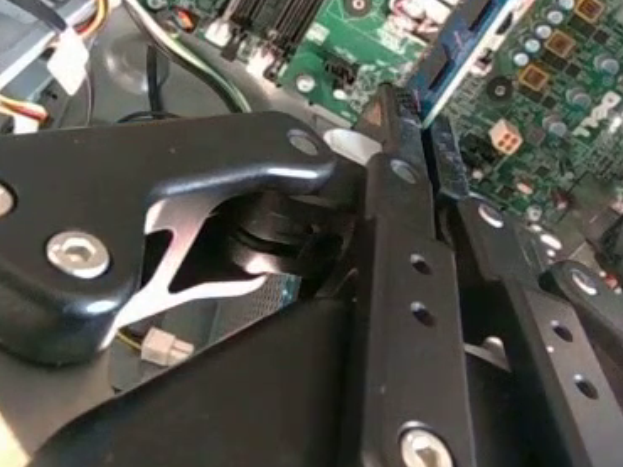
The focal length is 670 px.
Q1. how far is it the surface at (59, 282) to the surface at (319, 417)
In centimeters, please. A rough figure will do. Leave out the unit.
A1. 3

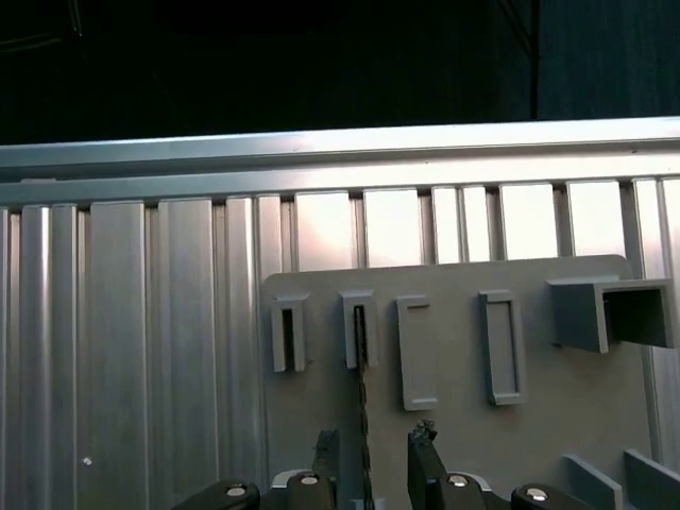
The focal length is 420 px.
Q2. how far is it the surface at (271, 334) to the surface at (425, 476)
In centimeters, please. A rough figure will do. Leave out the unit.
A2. 13

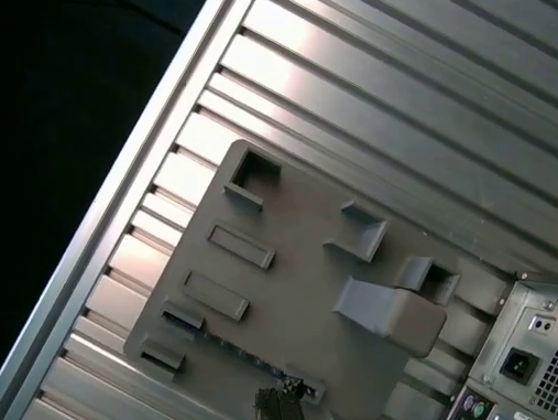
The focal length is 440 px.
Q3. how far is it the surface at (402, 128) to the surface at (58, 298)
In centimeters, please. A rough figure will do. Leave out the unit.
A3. 33

